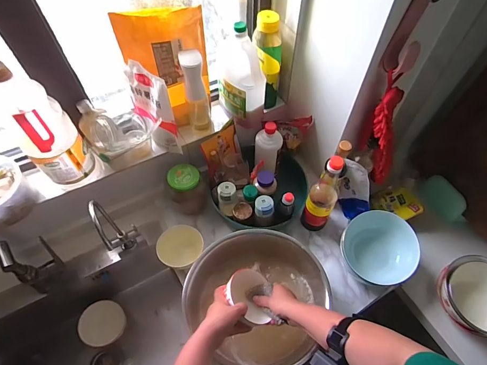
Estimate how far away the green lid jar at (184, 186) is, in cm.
87.3
